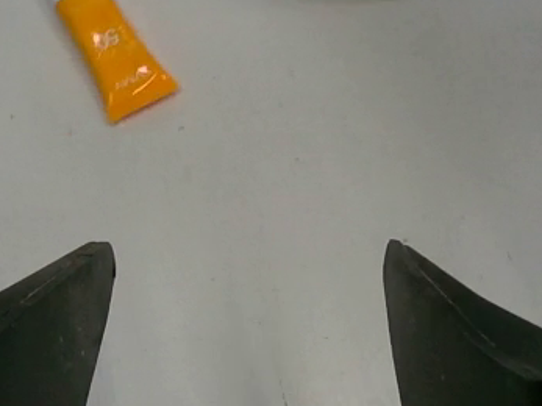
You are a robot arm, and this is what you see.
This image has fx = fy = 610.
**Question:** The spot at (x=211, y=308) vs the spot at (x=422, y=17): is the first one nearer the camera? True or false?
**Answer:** true

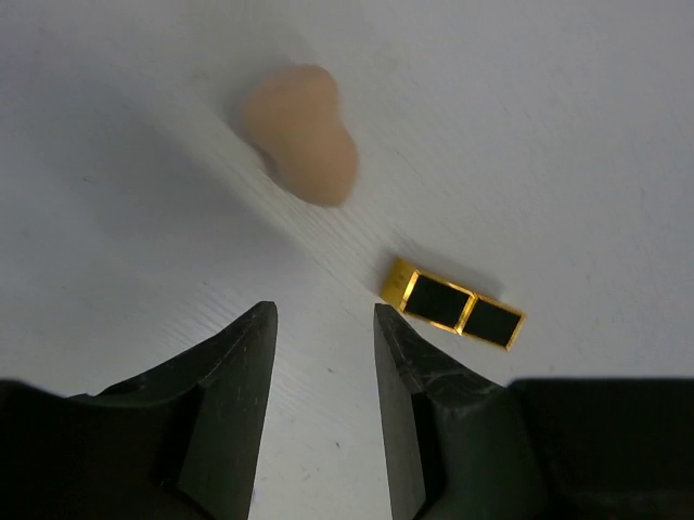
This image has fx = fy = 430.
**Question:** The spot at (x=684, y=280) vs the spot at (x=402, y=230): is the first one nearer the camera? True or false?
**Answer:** false

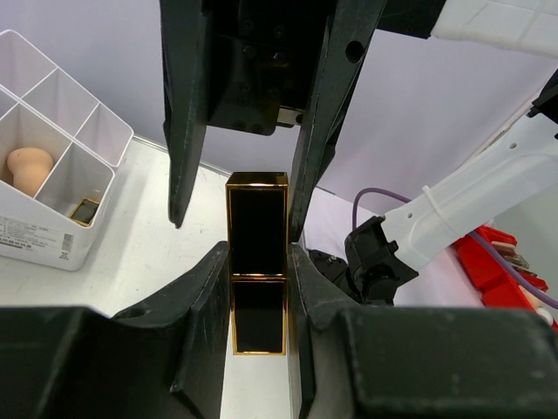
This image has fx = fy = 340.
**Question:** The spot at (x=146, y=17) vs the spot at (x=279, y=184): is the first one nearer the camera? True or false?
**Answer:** false

